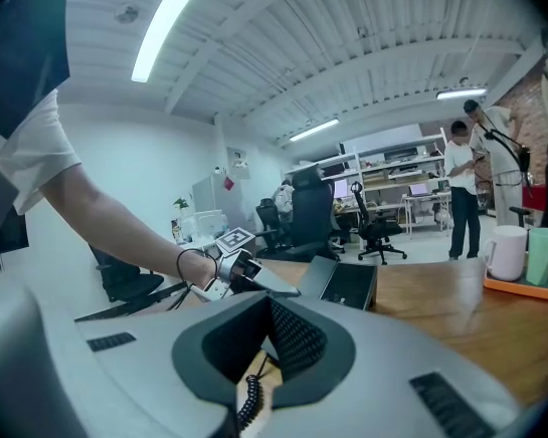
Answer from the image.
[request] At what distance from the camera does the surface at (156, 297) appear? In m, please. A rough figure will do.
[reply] 1.4 meters
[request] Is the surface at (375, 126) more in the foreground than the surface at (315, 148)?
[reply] yep
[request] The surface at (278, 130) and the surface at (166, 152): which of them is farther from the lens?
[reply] the surface at (278, 130)
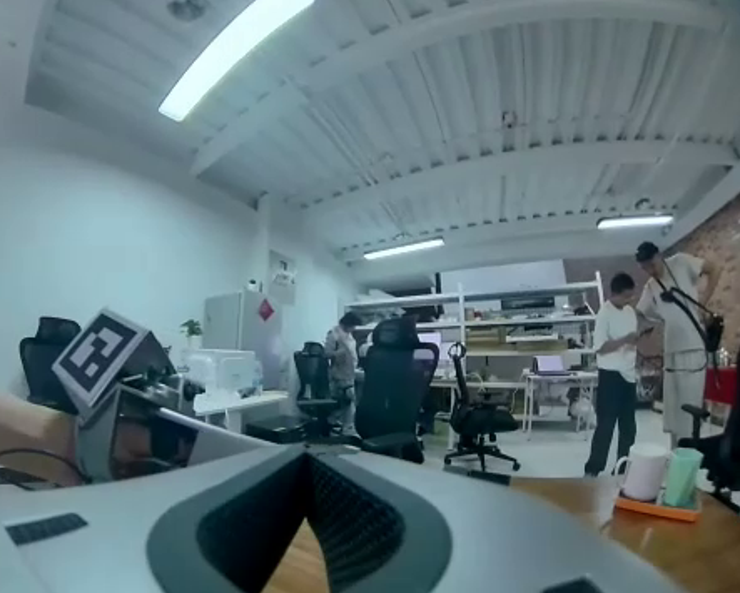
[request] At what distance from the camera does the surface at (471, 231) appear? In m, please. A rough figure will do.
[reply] 3.9 meters
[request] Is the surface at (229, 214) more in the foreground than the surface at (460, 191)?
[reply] yep
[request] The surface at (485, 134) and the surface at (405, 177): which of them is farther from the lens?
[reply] the surface at (405, 177)
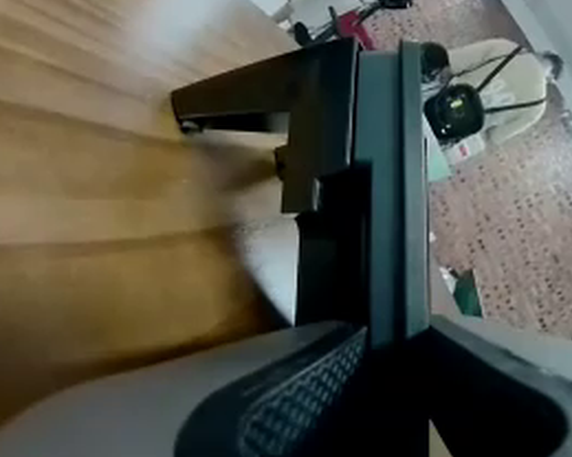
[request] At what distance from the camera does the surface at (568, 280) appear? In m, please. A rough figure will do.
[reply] 2.6 meters
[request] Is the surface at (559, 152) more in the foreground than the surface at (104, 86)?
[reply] nope
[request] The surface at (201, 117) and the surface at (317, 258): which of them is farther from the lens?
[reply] the surface at (201, 117)
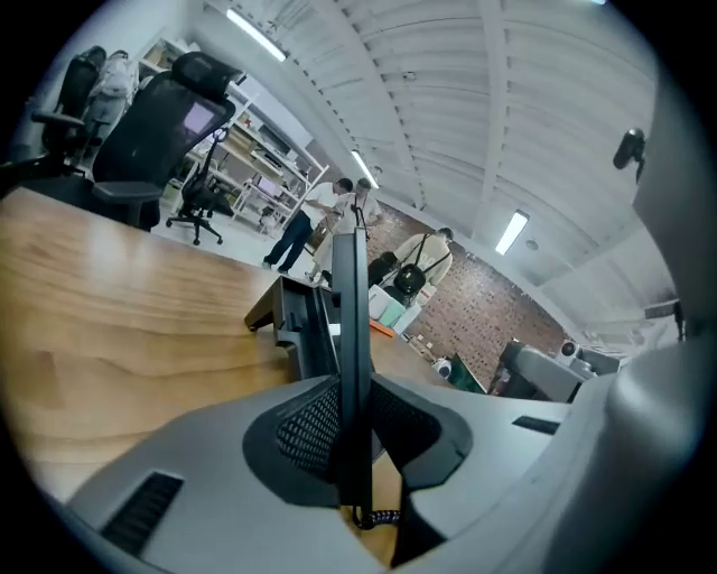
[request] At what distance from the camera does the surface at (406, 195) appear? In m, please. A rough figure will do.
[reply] 3.9 meters
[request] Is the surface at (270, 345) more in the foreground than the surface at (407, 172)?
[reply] yep
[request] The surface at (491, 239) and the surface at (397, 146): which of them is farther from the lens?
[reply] the surface at (491, 239)
